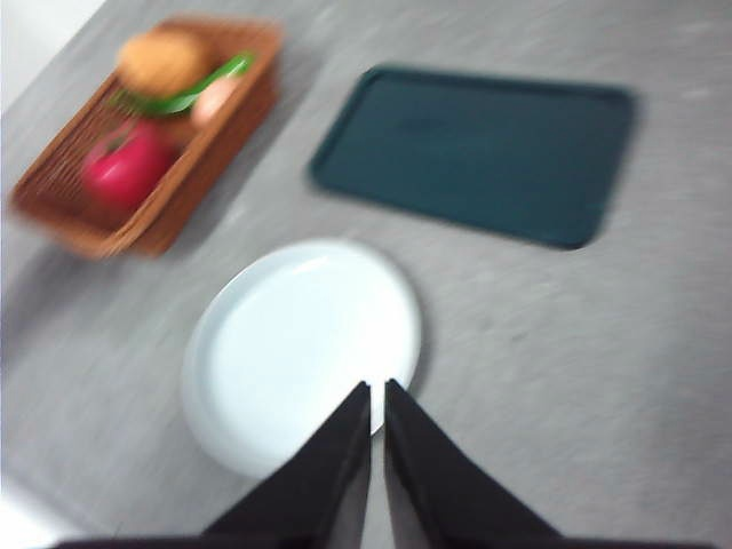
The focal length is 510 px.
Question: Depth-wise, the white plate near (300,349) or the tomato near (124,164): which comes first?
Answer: The white plate

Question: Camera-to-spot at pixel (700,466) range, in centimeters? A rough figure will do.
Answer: About 30 cm

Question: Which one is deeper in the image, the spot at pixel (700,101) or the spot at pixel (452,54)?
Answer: The spot at pixel (452,54)

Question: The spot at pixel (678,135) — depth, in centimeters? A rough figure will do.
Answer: About 41 cm

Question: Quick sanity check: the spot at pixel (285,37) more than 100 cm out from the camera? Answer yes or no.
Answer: No

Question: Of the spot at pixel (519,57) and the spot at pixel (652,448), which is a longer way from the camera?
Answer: The spot at pixel (519,57)

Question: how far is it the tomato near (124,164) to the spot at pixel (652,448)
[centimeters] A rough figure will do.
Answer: About 49 cm

